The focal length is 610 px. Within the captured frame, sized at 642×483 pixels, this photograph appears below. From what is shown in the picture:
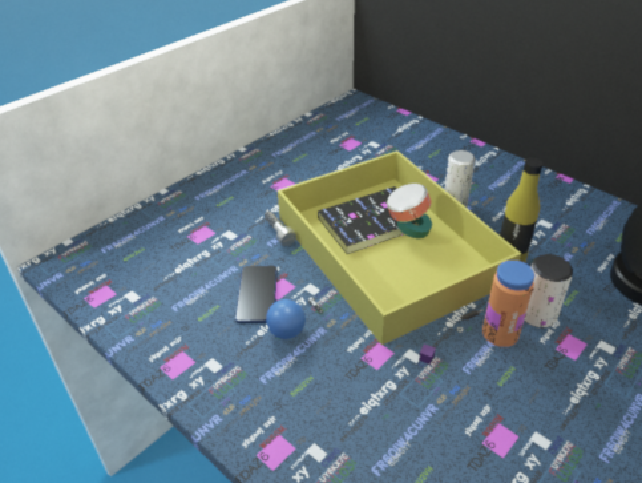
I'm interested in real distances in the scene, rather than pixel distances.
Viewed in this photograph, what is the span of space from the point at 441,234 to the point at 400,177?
19.6 cm

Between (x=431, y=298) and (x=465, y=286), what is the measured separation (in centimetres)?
7.8

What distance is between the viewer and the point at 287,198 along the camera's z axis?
48.68 inches

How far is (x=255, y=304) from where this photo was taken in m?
1.11

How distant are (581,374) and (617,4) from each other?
70.6cm

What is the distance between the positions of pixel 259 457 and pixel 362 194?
65.4 centimetres

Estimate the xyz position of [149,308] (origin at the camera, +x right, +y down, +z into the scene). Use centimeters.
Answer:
(-31.2, 12.1, 112.0)

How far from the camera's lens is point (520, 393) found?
961 mm

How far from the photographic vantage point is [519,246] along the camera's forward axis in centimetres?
113.3

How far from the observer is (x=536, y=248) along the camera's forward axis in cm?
121.9

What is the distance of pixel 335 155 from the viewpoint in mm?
1493

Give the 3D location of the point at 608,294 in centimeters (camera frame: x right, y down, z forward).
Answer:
(53.6, 9.9, 111.8)

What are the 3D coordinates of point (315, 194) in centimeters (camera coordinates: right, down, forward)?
(-1.1, -10.1, 131.2)

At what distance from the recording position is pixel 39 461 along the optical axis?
1.77 m

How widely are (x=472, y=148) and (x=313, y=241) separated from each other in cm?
56.6

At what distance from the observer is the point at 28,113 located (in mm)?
1091

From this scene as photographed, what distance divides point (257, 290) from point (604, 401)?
61.7 centimetres

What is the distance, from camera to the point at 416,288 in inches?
44.81
